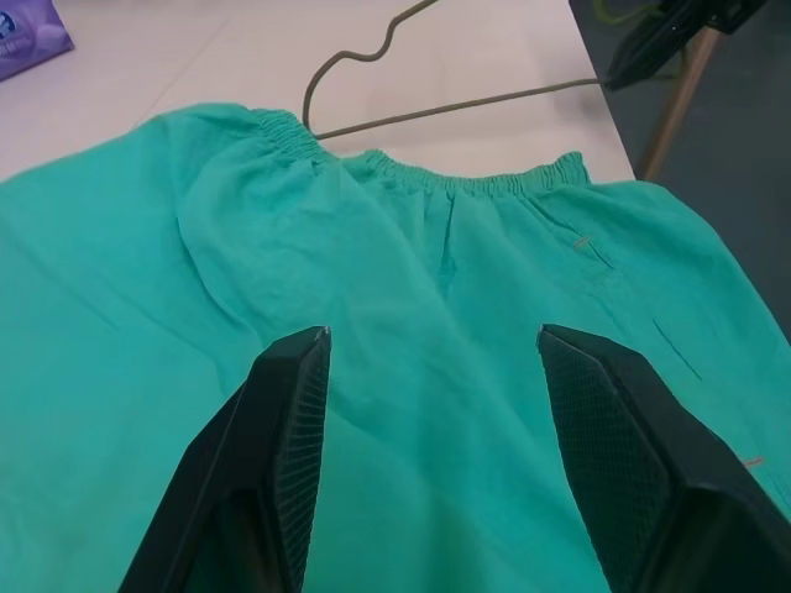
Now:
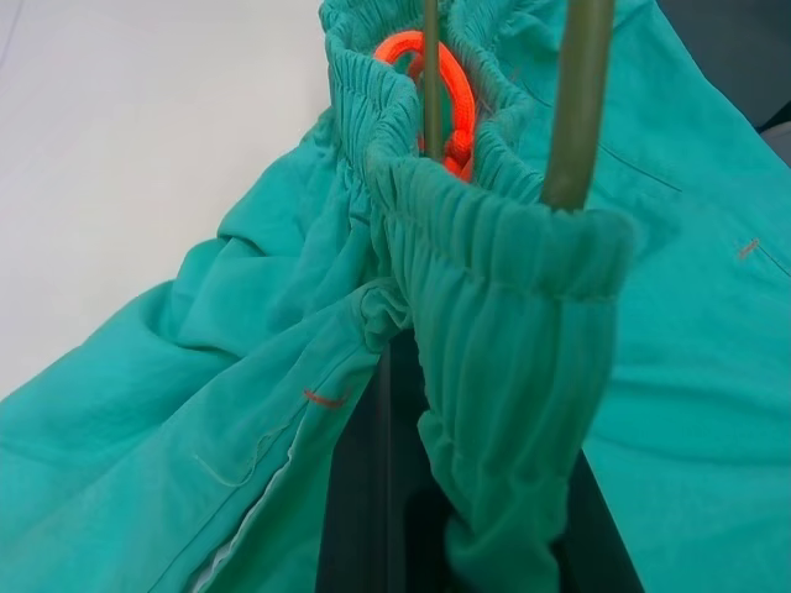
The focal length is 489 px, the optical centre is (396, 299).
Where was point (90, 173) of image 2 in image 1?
hidden
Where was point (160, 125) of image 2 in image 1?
hidden
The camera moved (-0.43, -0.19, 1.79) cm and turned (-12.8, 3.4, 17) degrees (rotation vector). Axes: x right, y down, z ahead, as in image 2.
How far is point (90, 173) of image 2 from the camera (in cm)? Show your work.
Same point in image 1: hidden, so can't triangulate
Depth by eye ≈ 27.1 cm
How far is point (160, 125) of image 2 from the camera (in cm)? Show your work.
Same point in image 1: hidden, so can't triangulate
Depth by eye ≈ 28.1 cm
